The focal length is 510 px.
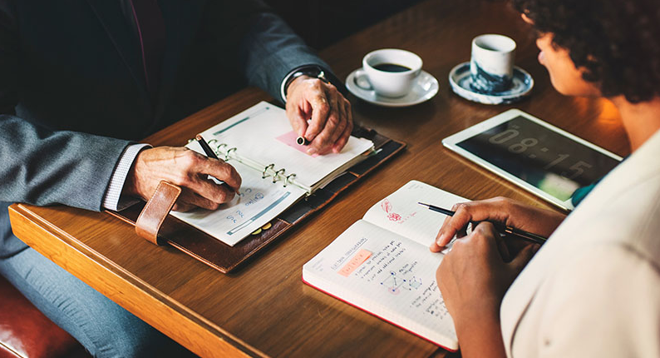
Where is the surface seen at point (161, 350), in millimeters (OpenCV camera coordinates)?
(-391, 399, 1195)

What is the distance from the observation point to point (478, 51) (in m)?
1.41

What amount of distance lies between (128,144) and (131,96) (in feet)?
1.21

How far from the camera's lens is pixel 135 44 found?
1.34 metres

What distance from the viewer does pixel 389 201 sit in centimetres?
102

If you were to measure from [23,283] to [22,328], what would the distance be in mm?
110

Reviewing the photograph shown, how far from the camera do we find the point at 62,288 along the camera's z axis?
4.01 feet

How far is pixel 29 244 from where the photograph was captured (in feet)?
3.48

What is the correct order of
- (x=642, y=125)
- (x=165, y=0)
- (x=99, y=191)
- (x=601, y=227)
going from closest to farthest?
(x=601, y=227) < (x=642, y=125) < (x=99, y=191) < (x=165, y=0)

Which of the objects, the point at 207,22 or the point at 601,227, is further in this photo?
the point at 207,22

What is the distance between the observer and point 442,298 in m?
0.82

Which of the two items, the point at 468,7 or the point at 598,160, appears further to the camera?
the point at 468,7

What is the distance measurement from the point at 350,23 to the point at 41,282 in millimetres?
2398

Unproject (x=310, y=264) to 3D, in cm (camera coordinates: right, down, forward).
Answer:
(-3, 14, 87)

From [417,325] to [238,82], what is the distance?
2.04m

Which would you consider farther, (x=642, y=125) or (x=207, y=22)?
(x=207, y=22)

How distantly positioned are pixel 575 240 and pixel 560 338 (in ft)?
0.36

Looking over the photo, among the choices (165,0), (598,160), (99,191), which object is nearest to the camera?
(99,191)

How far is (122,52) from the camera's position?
4.25 ft

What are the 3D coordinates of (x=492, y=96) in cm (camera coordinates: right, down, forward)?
(44, -22, 139)

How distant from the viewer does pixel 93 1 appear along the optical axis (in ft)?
3.99

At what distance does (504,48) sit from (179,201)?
40.4 inches

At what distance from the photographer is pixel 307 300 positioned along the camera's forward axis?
2.72 feet
